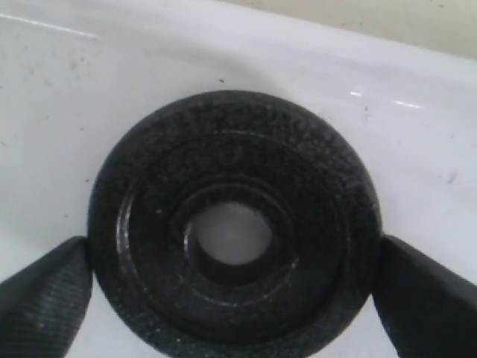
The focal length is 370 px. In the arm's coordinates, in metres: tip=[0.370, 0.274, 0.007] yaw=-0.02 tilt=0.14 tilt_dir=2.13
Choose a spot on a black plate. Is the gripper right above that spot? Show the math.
Black plate: at (224, 142)
Where the gripper would land: (235, 261)
Error right in the image ≈ -0.004 m
Error up in the image ≈ 0.041 m
Image right, in the arm's axes = (cos(yaw), sin(yaw)) = (cos(-0.02), sin(-0.02)) = (1.000, -0.020)
Image up, in the arm's axes = (-sin(yaw), cos(yaw)) = (0.020, 1.000)
Move = error right × image right + error up × image up = -0.004 × (1.000, -0.020) + 0.041 × (0.020, 1.000) = (-0.003, 0.041) m
Target = tip + move = (0.370, 0.274) + (-0.003, 0.041) = (0.367, 0.315) m
Distance to move = √((-0.003)² + 0.041²) = 0.041 m
Lined up (within 0.02 m)? 0.041 ≥ 0.02, so no
